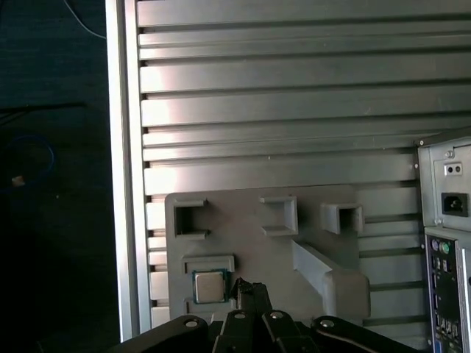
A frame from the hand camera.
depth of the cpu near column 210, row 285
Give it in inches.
12.3 inches
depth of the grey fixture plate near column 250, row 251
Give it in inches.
13.0 inches
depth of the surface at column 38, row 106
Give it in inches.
42.8 inches
